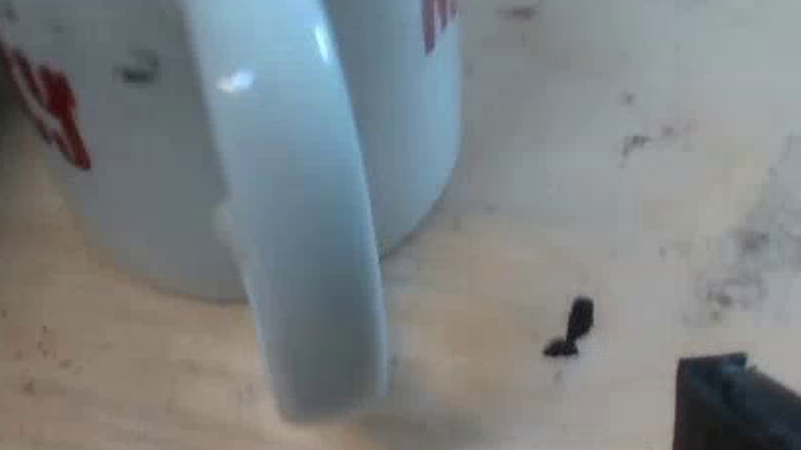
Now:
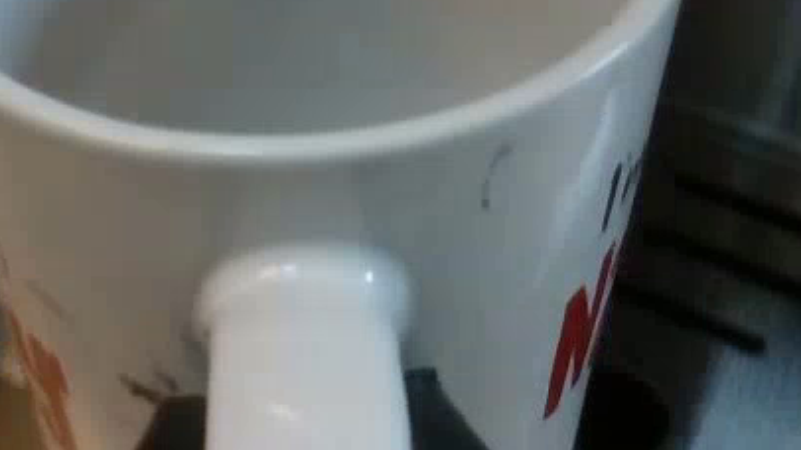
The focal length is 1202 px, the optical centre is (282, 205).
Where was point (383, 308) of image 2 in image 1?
moved
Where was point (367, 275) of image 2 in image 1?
moved
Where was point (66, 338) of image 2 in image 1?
moved
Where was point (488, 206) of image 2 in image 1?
moved
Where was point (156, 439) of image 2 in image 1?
on the gripper
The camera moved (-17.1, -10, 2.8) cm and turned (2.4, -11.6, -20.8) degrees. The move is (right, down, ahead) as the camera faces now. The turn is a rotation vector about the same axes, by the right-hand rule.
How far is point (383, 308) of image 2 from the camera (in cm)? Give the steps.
Match in image 1: it moved, so can't triangulate
Depth ≈ 10.4 cm
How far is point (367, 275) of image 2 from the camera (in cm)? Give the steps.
Match in image 1: it moved, so can't triangulate
Depth ≈ 10.6 cm
